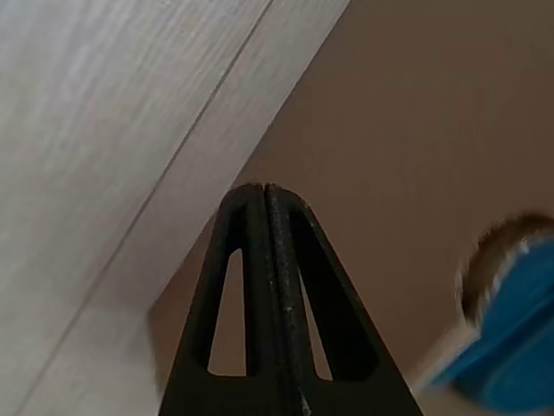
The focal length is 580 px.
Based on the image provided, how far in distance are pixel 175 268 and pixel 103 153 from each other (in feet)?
0.23

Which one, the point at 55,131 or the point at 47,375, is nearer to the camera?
the point at 55,131

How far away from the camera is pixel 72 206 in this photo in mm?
234

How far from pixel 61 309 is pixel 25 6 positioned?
141mm

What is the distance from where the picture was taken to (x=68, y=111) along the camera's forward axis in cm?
20.9

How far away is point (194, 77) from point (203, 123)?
0.02 meters

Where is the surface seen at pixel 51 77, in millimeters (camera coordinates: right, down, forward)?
(-81, -47, 201)

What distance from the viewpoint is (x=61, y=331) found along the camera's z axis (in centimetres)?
27.3

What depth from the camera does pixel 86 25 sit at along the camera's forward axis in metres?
0.19

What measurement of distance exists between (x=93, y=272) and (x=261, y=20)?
0.13 m

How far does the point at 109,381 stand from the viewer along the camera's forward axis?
30.5 cm

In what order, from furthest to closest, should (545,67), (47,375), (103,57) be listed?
1. (47,375)
2. (103,57)
3. (545,67)

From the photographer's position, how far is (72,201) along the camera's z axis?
232 millimetres

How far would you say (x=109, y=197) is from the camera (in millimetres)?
236

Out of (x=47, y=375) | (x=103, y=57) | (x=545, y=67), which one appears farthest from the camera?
(x=47, y=375)

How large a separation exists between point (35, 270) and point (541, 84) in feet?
0.67

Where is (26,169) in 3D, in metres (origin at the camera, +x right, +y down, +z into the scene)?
(-0.099, -0.016, 0.218)

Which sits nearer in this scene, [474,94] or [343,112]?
[474,94]

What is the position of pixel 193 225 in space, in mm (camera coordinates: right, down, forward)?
(-39, 8, 258)

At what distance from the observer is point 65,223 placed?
23.8cm

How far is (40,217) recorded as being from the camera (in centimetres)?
23.2

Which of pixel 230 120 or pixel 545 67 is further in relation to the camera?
pixel 230 120

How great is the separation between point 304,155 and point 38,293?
0.454ft
